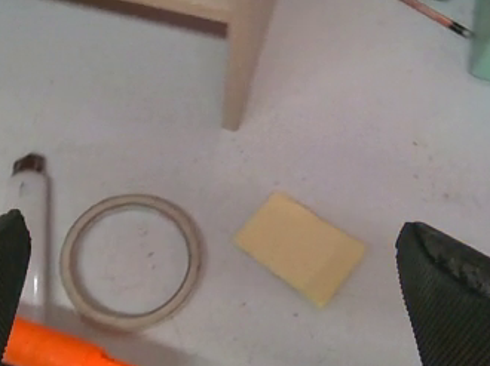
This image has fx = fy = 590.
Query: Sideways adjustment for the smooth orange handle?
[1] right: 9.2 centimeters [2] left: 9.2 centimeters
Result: 2
